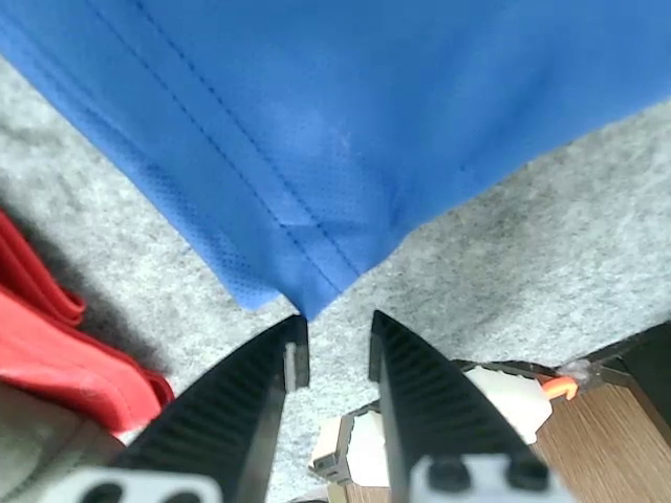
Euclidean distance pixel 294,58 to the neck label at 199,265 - not in view
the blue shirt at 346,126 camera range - 4.7 in
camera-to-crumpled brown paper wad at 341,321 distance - crumpled brown paper wad not found
